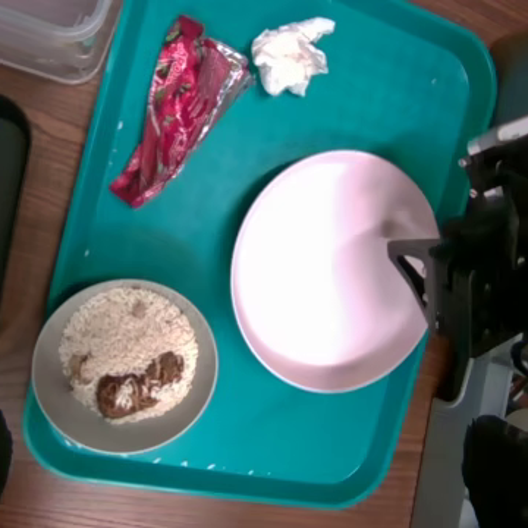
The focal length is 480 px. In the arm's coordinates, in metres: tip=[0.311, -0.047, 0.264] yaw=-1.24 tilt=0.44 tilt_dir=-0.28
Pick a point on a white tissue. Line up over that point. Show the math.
White tissue: pixel (288, 57)
Going straight down, the gripper lands at: (143, 273)
Error right in the image: about 0.100 m
Error up in the image: about 0.155 m
Image right, in the arm's axes = (cos(yaw), sin(yaw)) = (cos(-1.24), sin(-1.24)) = (0.325, -0.946)
Image up, in the arm's axes = (-sin(yaw), cos(yaw)) = (0.946, 0.325)
Move = error right * image right + error up * image up = 0.100 * (0.325, -0.946) + 0.155 * (0.946, 0.325) = (0.179, -0.044) m
Goal = tip + move = (0.311, -0.047) + (0.179, -0.044) = (0.490, -0.091) m
Length of the move = sqrt(0.179^2 + (-0.044)^2) = 0.184 m
Lined up to begin with (within 0.02 m)? 0.184 >= 0.02, so no
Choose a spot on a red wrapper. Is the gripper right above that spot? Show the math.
Red wrapper: pixel (203, 78)
Going straight down, the gripper lands at: (143, 273)
Error right in the image: about 0.040 m
Error up in the image: about 0.138 m
Image right, in the arm's axes = (cos(yaw), sin(yaw)) = (cos(-1.24), sin(-1.24)) = (0.325, -0.946)
Image up, in the arm's axes = (-sin(yaw), cos(yaw)) = (0.946, 0.325)
Move = error right * image right + error up * image up = 0.040 * (0.325, -0.946) + 0.138 * (0.946, 0.325) = (0.144, 0.007) m
Goal = tip + move = (0.311, -0.047) + (0.144, 0.007) = (0.455, -0.040) m
Length of the move = sqrt(0.144^2 + 0.007^2) = 0.144 m
Lined up (within 0.02 m)? 0.144 >= 0.02, so no
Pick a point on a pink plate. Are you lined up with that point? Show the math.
Pink plate: pixel (327, 310)
Going straight down, the gripper lands at: (143, 273)
Error right in the image: about 0.147 m
Error up in the image: about -0.033 m
Image right, in the arm's axes = (cos(yaw), sin(yaw)) = (cos(-1.24), sin(-1.24)) = (0.325, -0.946)
Image up, in the arm's axes = (-sin(yaw), cos(yaw)) = (0.946, 0.325)
Move = error right * image right + error up * image up = 0.147 * (0.325, -0.946) + (-0.033) * (0.946, 0.325) = (0.017, -0.150) m
Goal = tip + move = (0.311, -0.047) + (0.017, -0.150) = (0.328, -0.197) m
Length of the move = sqrt(0.017^2 + (-0.150)^2) = 0.151 m
Lined up (within 0.02 m)? 0.151 >= 0.02, so no
